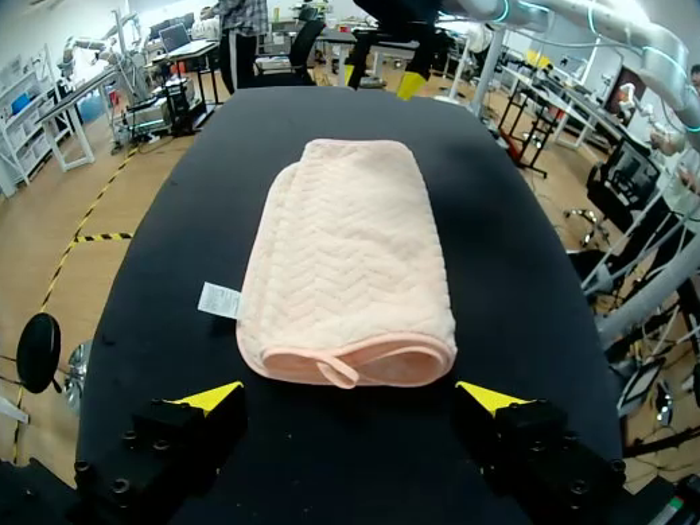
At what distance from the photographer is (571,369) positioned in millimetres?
267

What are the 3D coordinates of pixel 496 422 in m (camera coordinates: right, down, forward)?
(0.045, 0.048, 0.069)

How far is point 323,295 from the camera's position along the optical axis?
0.248 m

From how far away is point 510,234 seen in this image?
1.291ft

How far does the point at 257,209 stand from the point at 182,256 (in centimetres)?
11.8

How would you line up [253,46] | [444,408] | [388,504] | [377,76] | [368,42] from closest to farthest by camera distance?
[388,504]
[444,408]
[368,42]
[253,46]
[377,76]

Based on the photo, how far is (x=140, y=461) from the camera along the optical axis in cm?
4.4

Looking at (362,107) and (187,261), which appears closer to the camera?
(187,261)

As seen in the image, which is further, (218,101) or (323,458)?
(218,101)

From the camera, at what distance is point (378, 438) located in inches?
8.51

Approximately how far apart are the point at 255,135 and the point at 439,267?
16.51 inches

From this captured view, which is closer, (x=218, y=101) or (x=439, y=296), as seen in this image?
(x=439, y=296)

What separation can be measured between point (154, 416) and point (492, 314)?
334 millimetres

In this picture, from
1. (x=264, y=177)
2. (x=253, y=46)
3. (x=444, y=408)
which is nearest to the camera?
(x=444, y=408)

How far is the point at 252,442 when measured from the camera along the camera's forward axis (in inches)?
7.93

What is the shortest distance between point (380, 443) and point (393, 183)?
11.77 inches

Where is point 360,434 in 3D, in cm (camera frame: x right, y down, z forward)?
(1.0, 15.0, 21.8)

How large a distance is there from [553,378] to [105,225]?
6.618 feet

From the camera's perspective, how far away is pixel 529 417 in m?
0.062

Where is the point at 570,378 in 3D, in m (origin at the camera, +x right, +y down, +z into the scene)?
(0.280, 0.142, 0.258)

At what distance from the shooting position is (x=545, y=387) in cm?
25.3

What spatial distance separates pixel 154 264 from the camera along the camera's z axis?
0.297m

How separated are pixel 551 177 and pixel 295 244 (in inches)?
106.48
